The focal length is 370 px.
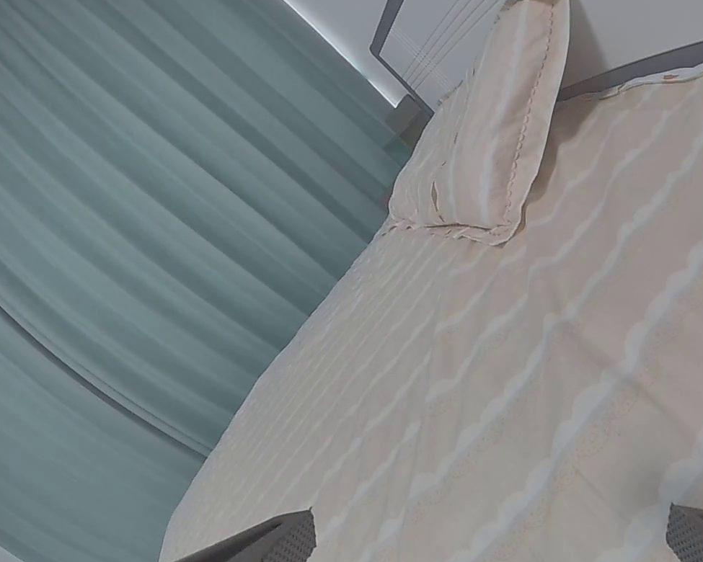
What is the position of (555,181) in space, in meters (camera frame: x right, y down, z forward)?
(0.258, -0.139, 0.438)

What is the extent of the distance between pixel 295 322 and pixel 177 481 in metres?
1.033

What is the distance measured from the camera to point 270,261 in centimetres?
163.0

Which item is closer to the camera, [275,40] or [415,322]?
[415,322]

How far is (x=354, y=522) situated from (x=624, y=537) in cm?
27.1

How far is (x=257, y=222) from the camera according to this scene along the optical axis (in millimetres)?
1602

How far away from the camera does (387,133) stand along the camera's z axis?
1602 mm

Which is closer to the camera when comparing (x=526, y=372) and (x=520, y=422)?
(x=520, y=422)

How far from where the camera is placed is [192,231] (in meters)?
1.580

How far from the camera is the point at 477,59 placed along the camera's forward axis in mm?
740

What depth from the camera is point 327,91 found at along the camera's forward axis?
1551 millimetres

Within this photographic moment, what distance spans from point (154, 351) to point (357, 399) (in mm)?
1438

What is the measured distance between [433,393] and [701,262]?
26.5 centimetres

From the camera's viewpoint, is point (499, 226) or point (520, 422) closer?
point (520, 422)

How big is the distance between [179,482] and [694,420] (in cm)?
213.3

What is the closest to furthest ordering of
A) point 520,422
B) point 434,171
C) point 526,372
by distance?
point 520,422
point 526,372
point 434,171

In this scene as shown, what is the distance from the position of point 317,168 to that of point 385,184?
29.4 cm

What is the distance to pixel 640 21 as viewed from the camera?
0.365 meters

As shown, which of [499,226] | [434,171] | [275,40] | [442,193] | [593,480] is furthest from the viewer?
[275,40]

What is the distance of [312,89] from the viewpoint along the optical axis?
1.543 meters

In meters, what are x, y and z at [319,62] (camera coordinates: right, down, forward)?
(-0.179, -0.912, 1.531)

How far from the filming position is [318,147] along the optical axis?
1586 millimetres

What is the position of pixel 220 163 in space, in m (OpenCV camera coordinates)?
(-0.541, -0.472, 1.548)
